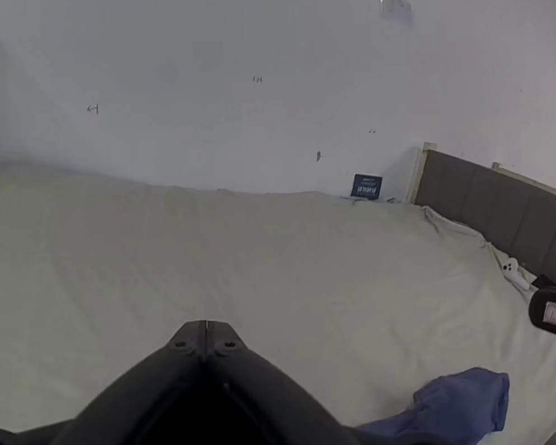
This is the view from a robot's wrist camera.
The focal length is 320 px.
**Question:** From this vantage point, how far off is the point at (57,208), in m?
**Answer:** 0.712 meters.

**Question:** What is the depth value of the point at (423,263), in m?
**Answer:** 0.919 meters.

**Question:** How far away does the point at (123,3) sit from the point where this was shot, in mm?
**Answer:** 905 millimeters.

